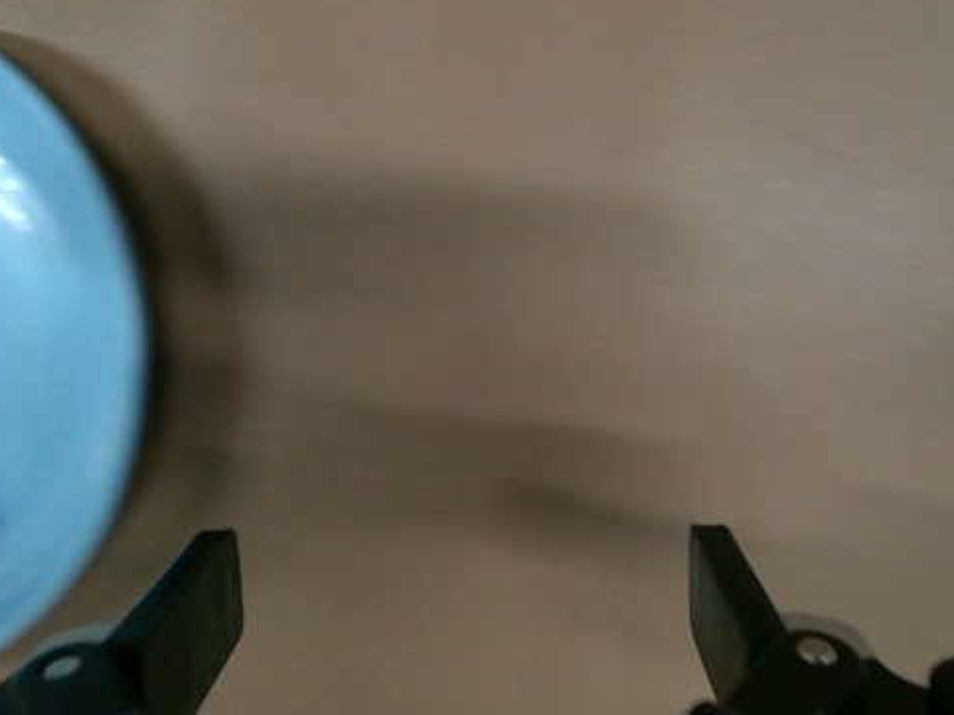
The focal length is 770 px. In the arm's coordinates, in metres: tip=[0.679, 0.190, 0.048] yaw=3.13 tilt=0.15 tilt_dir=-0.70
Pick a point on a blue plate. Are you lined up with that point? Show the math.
Blue plate: at (12, 320)
Going straight down, the gripper lands at: (496, 472)
Offset right in the picture ≈ -0.141 m
Offset up in the picture ≈ 0.043 m
Picture right, in the arm's axes = (cos(yaw), sin(yaw)) = (cos(3.13), sin(3.13)) = (-1.000, 0.012)
Picture up, in the arm's axes = (-sin(yaw), cos(yaw)) = (-0.012, -1.000)
Move = offset right × picture right + offset up × picture up = -0.141 × (-1.000, 0.012) + 0.043 × (-0.012, -1.000) = (0.140, -0.045) m
Target = tip + move = (0.679, 0.190) + (0.140, -0.045) = (0.819, 0.145) m
Distance to move = √(0.140² + (-0.045)²) = 0.147 m
Lined up (within 0.02 m)? 0.147 ≥ 0.02, so no
